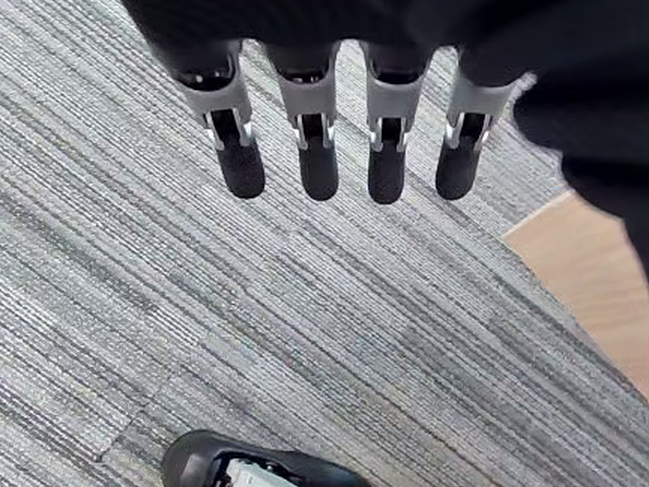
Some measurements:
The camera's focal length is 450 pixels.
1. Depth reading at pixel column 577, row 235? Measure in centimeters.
38.7
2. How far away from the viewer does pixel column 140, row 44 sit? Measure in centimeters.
52.3
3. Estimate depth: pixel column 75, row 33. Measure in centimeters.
51.2
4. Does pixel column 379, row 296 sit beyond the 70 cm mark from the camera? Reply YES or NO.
NO
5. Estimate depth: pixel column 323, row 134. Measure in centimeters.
15.2
